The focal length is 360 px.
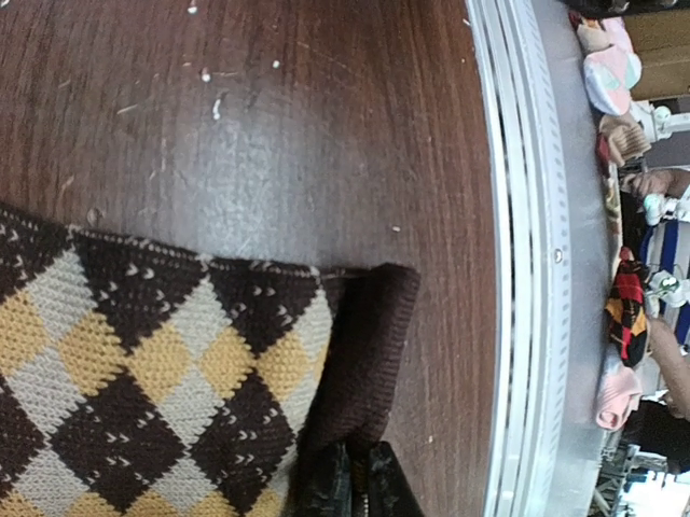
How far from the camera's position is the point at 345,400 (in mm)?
86

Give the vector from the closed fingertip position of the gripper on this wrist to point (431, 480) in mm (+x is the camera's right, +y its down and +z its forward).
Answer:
(32, 38, 43)

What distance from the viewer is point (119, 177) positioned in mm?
62

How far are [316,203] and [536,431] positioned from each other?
227mm

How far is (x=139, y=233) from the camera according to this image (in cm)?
6.6

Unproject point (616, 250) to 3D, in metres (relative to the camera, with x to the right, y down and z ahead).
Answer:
(0.346, -0.025, 0.395)

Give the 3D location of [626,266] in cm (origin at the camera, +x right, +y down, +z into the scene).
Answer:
(32.7, -0.3, 35.3)

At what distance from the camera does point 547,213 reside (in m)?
0.211

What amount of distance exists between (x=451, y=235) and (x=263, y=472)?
10.8 centimetres

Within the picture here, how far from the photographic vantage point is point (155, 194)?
68 mm

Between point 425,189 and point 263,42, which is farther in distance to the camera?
point 425,189

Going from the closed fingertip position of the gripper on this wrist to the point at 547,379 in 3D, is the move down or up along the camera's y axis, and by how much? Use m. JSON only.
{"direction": "down", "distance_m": 0.023}

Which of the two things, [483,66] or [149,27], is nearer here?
[149,27]

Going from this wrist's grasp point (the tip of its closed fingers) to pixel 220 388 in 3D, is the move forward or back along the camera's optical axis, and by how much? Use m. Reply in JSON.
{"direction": "back", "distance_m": 0.023}

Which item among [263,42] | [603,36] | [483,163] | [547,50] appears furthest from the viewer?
[603,36]

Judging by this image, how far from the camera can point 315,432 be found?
0.278 feet

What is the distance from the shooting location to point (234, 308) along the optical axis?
0.073 meters

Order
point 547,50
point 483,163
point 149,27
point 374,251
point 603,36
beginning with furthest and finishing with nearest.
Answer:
point 603,36, point 547,50, point 483,163, point 374,251, point 149,27

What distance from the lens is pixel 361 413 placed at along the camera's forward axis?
8.6 cm

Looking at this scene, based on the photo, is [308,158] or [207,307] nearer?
[207,307]

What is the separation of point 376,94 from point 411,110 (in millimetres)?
18

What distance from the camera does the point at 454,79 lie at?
0.147 metres

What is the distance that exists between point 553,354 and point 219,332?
0.778 ft

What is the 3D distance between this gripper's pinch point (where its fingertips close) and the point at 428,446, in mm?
52

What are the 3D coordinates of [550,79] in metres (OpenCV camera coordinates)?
(0.167, -0.162, 0.250)
